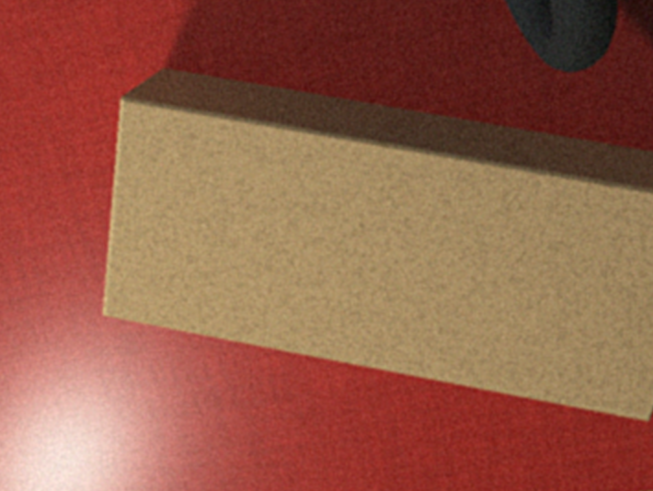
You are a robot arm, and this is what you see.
How far is the box at <409, 239> located from the surface at <56, 249>? 11.3 cm or so.
How far would I have to move to get from the surface at <536, 236> to the surface at <462, 160> in a straight line? Looks like 2.4 cm.
How far is the box at <409, 239> from where the picture was taken? Looks like 18.0 cm.
Say the depth of the surface at <56, 249>. 23.1 cm or so.
Between the surface at <43, 216> and the surface at <298, 251>, which is nearer the lens? Pretty sure it's the surface at <298, 251>.
